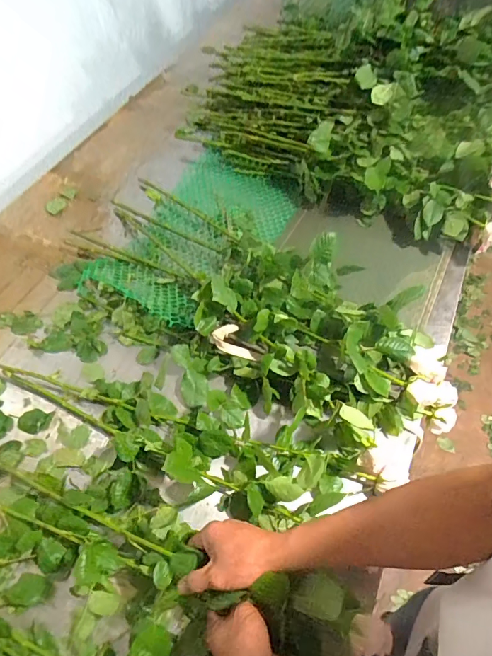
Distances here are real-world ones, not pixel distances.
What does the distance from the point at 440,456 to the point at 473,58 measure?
1061 millimetres

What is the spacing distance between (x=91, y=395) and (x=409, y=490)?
496 mm

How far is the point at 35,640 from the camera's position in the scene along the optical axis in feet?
1.562

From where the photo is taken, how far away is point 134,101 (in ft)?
4.244

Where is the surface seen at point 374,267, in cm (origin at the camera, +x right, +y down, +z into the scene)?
(25.8, -10.5, 84.4)

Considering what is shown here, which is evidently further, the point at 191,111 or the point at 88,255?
the point at 191,111

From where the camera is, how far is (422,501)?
37.8cm

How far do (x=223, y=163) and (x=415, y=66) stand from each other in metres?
0.450

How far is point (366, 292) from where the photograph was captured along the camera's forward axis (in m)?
0.839

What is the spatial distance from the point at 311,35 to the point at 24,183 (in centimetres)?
80.7

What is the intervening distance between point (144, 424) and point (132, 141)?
79.4 centimetres

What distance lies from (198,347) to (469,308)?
1340mm

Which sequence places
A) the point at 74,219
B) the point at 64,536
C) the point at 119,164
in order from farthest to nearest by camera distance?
the point at 119,164 > the point at 74,219 > the point at 64,536

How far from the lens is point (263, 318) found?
0.672 m

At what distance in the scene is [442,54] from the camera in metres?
0.915

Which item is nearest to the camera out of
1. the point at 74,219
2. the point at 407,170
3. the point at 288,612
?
the point at 288,612

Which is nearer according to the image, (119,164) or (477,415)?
(119,164)

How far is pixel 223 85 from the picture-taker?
115.3cm

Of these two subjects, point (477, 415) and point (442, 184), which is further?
point (477, 415)

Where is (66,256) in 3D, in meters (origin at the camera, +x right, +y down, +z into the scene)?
(-0.349, -0.124, 0.908)

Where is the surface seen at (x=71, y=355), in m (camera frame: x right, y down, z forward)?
(-0.291, 0.060, 0.752)

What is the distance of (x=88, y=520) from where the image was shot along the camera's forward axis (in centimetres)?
54.7

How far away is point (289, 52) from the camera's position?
42.54 inches
